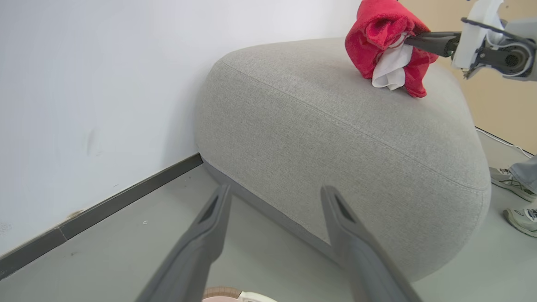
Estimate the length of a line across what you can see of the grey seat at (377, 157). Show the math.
Actual size ≈ 51.0 cm
Edges: (197, 105), (490, 191)
Apparent size = √((490 − 197)² + (191 − 105)²) = 305 px
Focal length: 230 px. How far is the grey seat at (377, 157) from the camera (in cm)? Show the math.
Distance from the camera = focal length × actual size / apparent size = 230 × 51.0 / 305 = 38.5 cm
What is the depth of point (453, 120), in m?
0.388
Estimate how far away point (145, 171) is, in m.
0.510
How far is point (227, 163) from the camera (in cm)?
47.7
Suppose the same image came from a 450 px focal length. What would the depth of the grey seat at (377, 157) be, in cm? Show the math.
Distance from the camera = focal length × actual size / apparent size = 450 × 51.0 / 305 = 75.2 cm
